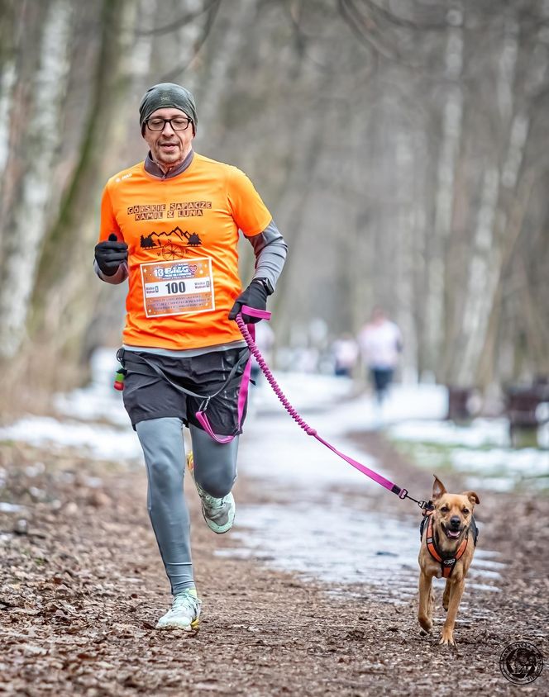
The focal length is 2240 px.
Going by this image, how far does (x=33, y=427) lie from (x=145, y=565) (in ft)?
46.0

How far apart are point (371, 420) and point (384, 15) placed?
31.2 metres

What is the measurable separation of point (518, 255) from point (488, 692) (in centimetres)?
4392

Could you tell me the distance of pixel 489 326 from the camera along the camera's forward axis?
4466 centimetres

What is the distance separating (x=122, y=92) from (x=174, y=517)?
22.6 m

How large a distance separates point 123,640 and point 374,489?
17027 mm

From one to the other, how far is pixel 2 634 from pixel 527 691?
2372 mm

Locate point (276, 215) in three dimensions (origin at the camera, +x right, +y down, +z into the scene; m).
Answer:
(0.07, -4.38, 73.56)

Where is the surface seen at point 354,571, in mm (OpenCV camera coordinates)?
(538, 1503, 15133)

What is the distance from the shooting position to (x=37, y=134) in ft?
93.5

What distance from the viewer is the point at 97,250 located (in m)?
10.9

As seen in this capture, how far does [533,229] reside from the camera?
56.9 m

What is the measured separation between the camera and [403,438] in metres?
38.7

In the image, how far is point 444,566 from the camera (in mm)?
10609

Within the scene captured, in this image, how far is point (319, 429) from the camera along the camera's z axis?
148ft

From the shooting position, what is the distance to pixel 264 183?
7094cm

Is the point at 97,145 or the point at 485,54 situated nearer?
the point at 97,145

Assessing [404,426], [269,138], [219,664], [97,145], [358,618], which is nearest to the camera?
[219,664]

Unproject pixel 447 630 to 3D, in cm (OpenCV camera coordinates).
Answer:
(80, 131, 1039)

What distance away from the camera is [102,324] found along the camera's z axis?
61.6 m

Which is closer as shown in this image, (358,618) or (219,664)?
(219,664)

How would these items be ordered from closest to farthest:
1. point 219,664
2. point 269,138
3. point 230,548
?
point 219,664, point 230,548, point 269,138

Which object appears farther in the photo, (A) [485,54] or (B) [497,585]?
(A) [485,54]
